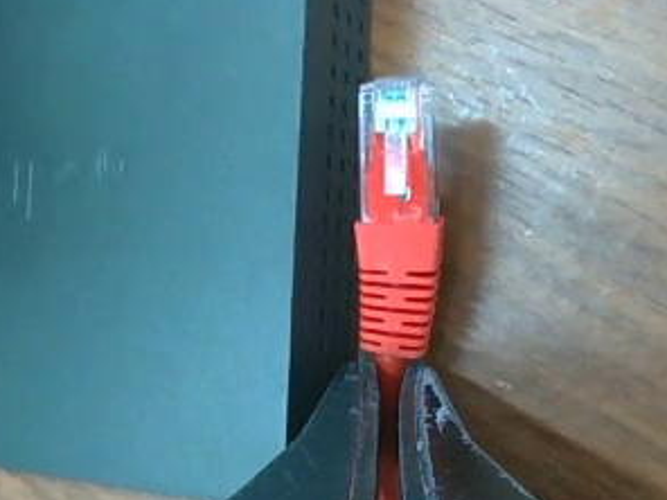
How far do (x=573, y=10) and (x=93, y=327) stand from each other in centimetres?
9.5

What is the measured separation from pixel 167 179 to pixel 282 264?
0.083 ft

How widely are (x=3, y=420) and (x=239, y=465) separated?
1.90 inches

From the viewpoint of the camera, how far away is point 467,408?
0.149 m

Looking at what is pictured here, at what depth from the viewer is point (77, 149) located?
6.03 inches

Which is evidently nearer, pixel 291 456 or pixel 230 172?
pixel 291 456

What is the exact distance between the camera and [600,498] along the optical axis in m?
0.139

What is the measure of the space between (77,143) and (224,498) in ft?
0.210

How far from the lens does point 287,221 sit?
0.135 m

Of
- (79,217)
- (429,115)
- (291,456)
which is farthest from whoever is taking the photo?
(79,217)

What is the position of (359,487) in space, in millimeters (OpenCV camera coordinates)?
(3, 25, 94)

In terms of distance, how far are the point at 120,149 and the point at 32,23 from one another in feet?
0.098

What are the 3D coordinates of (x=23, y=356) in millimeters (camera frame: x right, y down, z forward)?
(-53, 19, 157)

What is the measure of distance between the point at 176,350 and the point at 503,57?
72 mm

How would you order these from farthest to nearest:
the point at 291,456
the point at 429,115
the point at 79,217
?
the point at 79,217 → the point at 429,115 → the point at 291,456

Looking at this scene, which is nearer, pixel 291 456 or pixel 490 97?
pixel 291 456

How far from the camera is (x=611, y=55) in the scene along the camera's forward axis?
14.1cm

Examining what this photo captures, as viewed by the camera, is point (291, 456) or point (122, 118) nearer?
point (291, 456)

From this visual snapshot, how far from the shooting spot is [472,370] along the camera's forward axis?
0.487 ft

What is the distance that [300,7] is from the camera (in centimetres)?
13.6

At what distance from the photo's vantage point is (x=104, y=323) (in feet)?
0.492

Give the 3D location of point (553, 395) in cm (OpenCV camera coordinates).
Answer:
(3.6, 2.4, 14.3)

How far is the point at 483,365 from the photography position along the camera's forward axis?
0.148 meters
